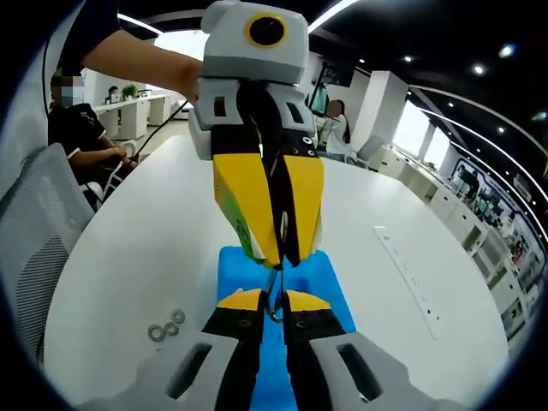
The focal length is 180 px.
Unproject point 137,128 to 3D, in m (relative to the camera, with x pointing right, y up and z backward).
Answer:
(-2.378, 1.401, -2.198)

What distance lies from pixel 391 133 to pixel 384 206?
13.666 ft

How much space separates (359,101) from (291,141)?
4.870 m

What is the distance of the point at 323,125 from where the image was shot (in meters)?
1.861

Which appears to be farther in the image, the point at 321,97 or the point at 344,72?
the point at 321,97

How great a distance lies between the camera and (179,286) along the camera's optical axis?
0.577 ft

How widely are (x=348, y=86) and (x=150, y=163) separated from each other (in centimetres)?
170.9

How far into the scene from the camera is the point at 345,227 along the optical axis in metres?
0.356

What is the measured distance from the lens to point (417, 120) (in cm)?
357.4

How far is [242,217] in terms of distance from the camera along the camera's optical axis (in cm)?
7.2

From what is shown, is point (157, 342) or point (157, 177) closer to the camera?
point (157, 342)

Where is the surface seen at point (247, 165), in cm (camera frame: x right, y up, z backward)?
(-1.3, 1.9, -7.7)

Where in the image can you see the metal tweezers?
[274,283]

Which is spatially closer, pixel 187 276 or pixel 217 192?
pixel 217 192

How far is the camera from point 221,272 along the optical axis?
164 millimetres

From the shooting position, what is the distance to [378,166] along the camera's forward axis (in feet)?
10.668

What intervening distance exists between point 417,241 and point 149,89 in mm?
4962

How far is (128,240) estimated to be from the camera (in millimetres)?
196
